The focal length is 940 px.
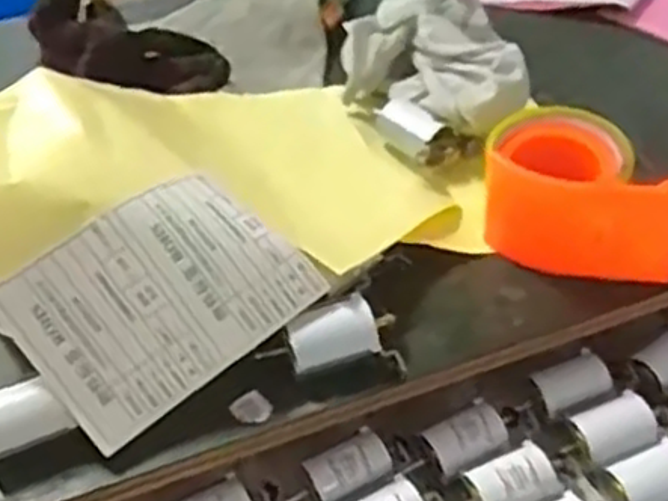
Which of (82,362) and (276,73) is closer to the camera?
(82,362)

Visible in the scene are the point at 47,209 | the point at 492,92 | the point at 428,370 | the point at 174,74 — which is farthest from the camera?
the point at 174,74

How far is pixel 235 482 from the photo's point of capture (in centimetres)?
53.2

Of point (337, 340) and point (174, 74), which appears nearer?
point (337, 340)

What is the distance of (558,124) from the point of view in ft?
1.908

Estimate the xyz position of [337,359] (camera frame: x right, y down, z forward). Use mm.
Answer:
(2, 60, 513)

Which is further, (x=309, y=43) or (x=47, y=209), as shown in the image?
(x=309, y=43)

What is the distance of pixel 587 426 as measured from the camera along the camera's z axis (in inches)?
21.72

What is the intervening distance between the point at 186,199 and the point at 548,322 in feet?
0.721

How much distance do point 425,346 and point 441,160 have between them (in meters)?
0.153

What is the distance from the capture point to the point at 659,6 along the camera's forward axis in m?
0.802

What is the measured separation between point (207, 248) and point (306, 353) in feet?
0.253

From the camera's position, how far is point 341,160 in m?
0.694

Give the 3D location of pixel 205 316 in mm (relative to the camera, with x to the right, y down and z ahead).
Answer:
(-67, 34, 494)

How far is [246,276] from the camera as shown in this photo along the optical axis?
50.2 centimetres

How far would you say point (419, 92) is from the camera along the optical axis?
674 millimetres

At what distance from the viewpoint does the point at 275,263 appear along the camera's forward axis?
19.85 inches

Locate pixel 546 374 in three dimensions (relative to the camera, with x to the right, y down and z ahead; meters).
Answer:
(0.133, 0.078, 0.579)

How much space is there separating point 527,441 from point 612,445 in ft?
0.171

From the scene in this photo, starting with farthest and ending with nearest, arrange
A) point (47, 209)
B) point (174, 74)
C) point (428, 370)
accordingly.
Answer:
point (174, 74), point (428, 370), point (47, 209)

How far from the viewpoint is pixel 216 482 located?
1.742ft

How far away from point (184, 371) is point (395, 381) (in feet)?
0.385

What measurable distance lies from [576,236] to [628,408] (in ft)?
0.359
